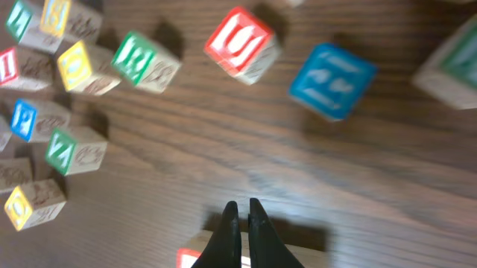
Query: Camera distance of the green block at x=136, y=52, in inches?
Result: It's roughly 6.5 in from the lens.
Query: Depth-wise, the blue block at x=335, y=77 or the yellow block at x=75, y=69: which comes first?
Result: The blue block is closest.
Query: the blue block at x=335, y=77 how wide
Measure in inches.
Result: Approximately 1.3 in.
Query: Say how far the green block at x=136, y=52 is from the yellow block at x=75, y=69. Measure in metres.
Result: Straight line: 0.061 m.
